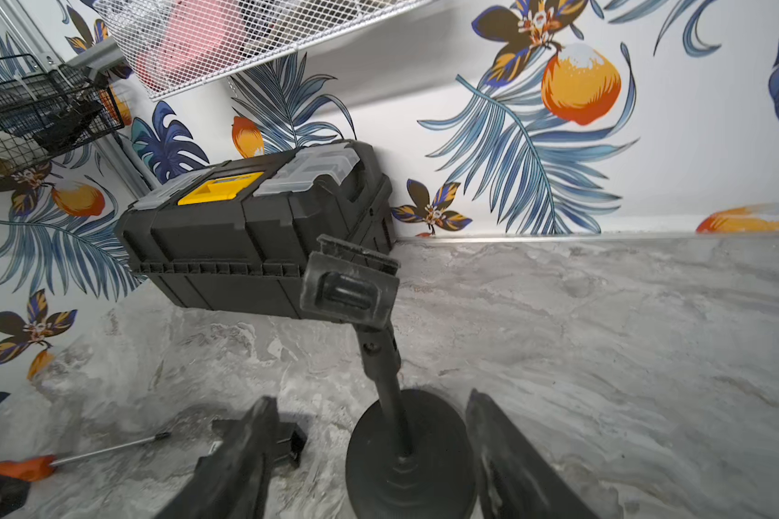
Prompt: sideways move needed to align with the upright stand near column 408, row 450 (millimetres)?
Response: right 27

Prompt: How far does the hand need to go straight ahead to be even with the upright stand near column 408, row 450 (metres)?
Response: 0.099

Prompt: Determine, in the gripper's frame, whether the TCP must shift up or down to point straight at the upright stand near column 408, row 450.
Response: down

